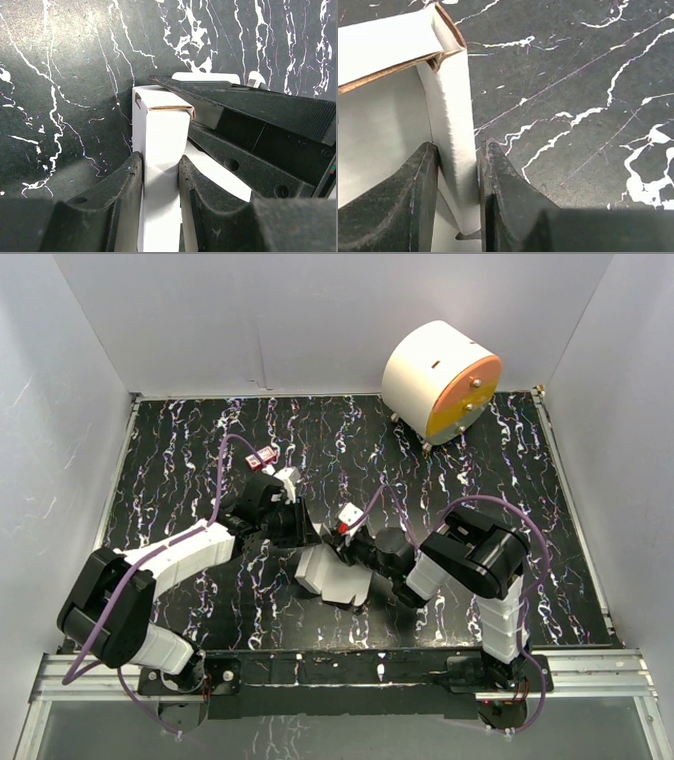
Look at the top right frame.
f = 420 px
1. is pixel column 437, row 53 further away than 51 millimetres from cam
yes
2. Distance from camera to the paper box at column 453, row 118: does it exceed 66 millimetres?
yes
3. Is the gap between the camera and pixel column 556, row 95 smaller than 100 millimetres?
no
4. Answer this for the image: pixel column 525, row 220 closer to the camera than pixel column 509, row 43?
yes
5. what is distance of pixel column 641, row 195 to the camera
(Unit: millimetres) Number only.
188
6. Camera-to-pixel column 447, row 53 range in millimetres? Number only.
105
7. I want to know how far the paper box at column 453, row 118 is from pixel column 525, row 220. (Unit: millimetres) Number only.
47
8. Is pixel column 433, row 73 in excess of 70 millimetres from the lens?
yes
